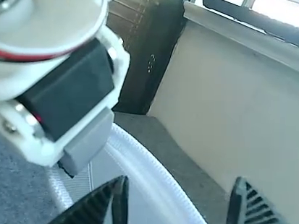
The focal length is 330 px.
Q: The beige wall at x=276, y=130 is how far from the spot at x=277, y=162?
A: around 5.2 centimeters
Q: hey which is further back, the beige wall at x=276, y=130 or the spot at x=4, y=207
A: the beige wall at x=276, y=130
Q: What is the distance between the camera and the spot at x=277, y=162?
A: around 52.5 centimeters
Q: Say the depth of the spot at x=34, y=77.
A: around 10.2 centimeters
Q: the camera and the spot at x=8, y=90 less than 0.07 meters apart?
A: no
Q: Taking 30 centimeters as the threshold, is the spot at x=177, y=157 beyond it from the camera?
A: yes
